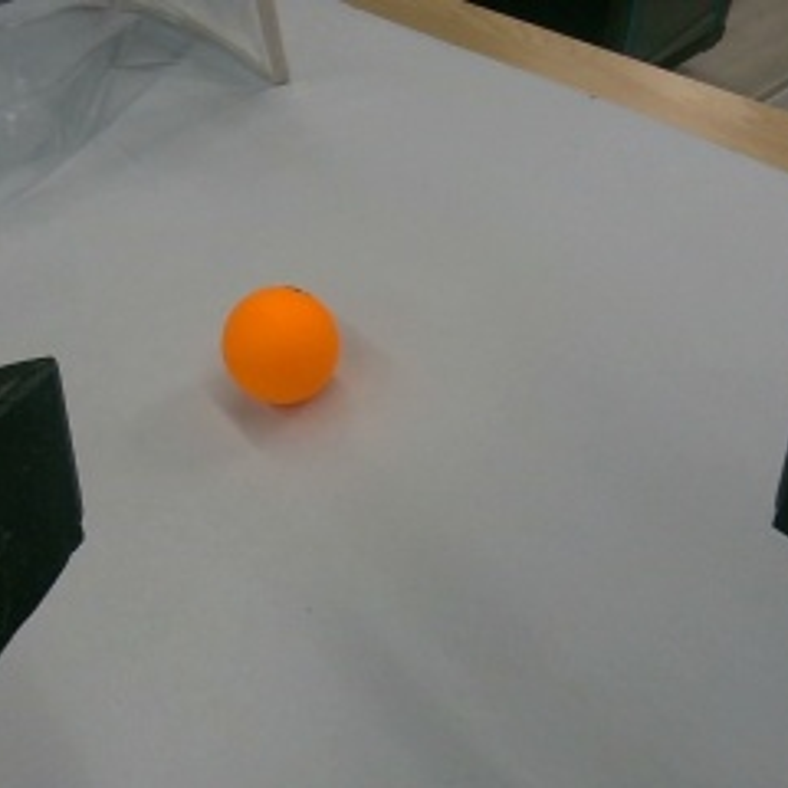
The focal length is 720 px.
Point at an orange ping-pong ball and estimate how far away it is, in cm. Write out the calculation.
Position in the image: (277, 329)
Edges: (221, 344), (339, 344)
Span in pixels = 339 - 221 = 118 px
Real span ~ 3.9 cm
Depth = focal length * real span / span in pixels = 720 * 3.9 / 118 = 23.8 cm
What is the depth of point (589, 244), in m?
0.31
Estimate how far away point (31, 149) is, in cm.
38.0
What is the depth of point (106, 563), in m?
0.21
